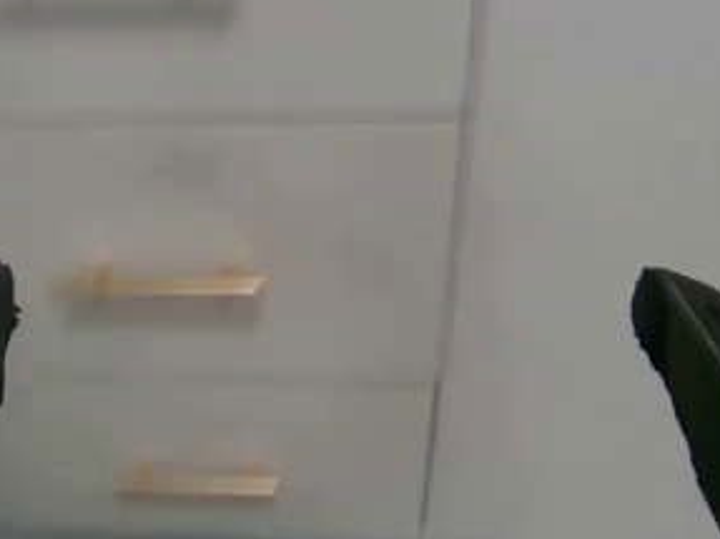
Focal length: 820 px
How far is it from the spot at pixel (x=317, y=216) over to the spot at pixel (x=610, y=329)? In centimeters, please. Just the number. 24.0
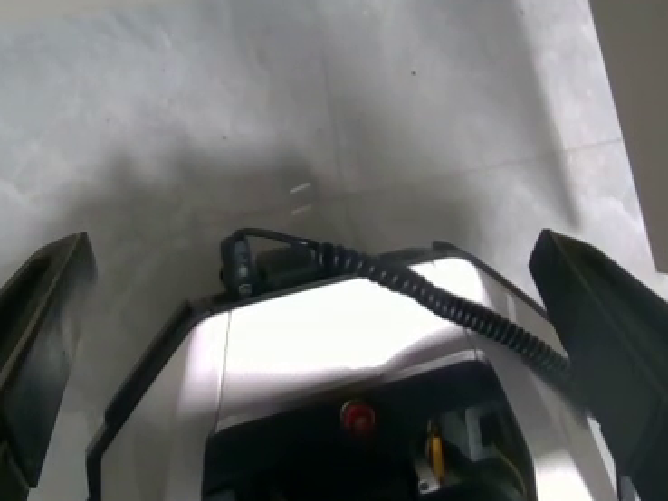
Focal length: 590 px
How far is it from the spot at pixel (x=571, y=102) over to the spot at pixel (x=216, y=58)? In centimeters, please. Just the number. 45.6
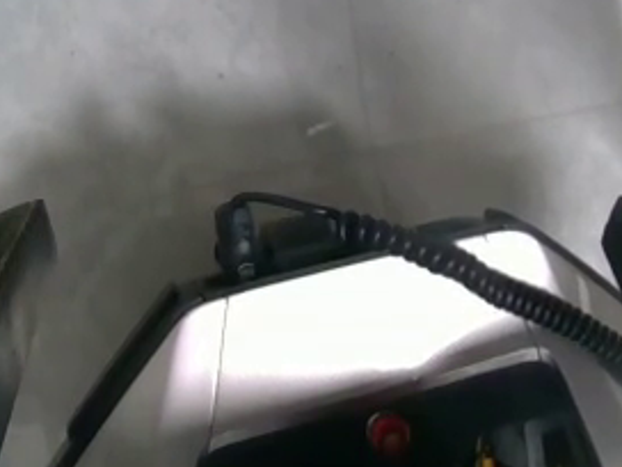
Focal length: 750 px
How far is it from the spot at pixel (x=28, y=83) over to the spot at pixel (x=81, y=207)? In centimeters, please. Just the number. 11.3
